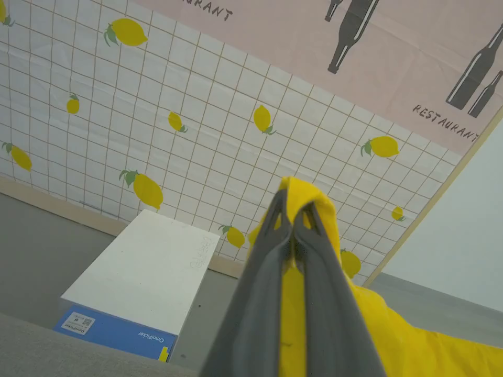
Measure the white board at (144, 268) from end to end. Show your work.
Physical span ≈ 22.0 cm
Edge pixels: (101, 253), (198, 288)
Apparent span = sqrt((198 - 101)^2 + (288 - 253)^2) = 103 px
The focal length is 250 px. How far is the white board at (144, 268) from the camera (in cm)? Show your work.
Depth = focal length * physical span / apparent span = 250 * 22.0 / 103 = 53.4 cm
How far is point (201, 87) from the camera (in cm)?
54.0
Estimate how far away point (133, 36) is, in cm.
49.8
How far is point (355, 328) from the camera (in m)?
0.054
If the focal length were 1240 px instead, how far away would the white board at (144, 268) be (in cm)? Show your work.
Depth = focal length * physical span / apparent span = 1240 * 22.0 / 103 = 264.9 cm
